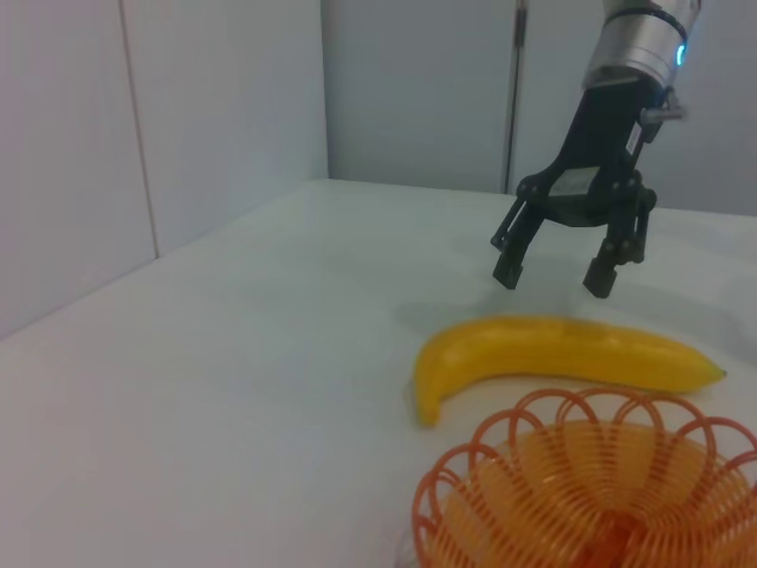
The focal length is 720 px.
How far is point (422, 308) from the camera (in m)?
0.575
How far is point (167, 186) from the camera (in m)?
0.686
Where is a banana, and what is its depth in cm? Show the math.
Position in the image: (556, 356)
Endpoints: (414, 378), (681, 343)
Size in the image = √((681 − 414)² + (378 − 343)²) = 269 px
Real size ≈ 16.7 cm
Depth = focal length × real size ÷ size in the image = 720 × 16.7 ÷ 269 = 44.7 cm
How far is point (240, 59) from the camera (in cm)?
76.7
